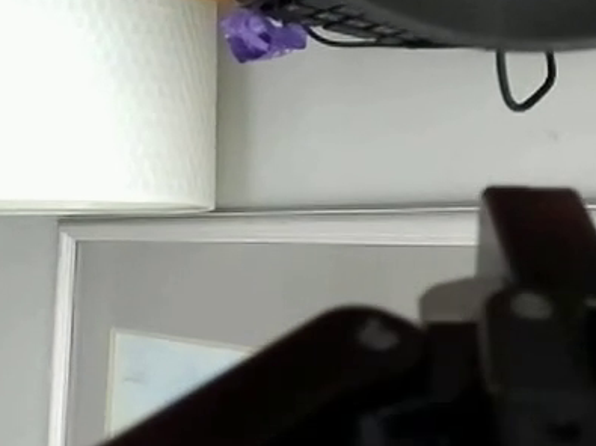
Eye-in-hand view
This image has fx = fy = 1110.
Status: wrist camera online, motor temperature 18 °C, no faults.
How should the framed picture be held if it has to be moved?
By the frame's edges, gently
Are the camera and the spot at 296,8 more than 100 cm apart? True or false?
False
How far away does the spot located at 17,45 sit from the point where this was shot? I need it in centimeters. Roughly is fine.
About 79 cm
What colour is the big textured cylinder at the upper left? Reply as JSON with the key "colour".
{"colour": "white"}
Could you estimate how far the spot at 319,68 is from the camera? I need it in centimeters. Roughly is fine.
About 90 cm
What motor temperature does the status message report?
18 °C
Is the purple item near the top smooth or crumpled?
The purple item is crumpled.
